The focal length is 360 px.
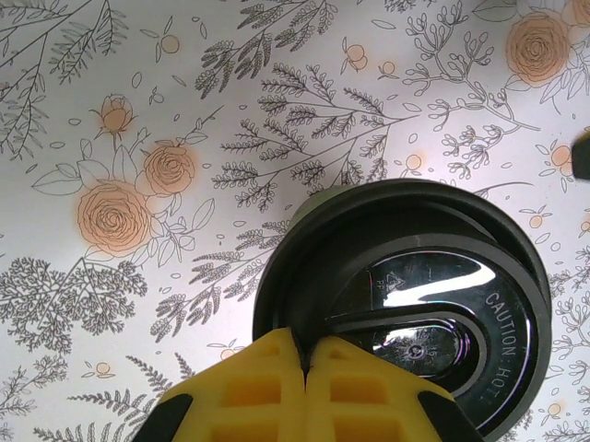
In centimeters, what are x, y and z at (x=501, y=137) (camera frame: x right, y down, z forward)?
(12.2, -5.0, 21.3)

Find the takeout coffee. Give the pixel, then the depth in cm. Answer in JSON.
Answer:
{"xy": [433, 277], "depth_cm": 8.8}

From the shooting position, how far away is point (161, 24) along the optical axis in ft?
0.609

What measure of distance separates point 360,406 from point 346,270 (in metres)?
0.031

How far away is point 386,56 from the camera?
0.199 meters

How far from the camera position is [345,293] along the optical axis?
0.086 metres

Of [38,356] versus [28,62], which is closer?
[28,62]

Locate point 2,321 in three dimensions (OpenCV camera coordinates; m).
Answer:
(-0.168, 0.057, 0.202)

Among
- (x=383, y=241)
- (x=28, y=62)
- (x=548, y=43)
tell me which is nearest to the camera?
(x=383, y=241)

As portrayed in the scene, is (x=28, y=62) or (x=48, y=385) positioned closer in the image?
(x=28, y=62)

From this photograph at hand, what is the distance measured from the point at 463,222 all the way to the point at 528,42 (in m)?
0.179

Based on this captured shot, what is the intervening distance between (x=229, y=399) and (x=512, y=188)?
0.216 meters

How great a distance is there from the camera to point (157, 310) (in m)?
0.210

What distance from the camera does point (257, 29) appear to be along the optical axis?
0.625ft

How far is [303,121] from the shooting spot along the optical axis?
0.659 feet

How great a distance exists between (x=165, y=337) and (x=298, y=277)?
0.151m

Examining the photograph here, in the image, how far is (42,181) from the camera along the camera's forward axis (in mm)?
192

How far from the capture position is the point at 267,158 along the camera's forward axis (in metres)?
0.202
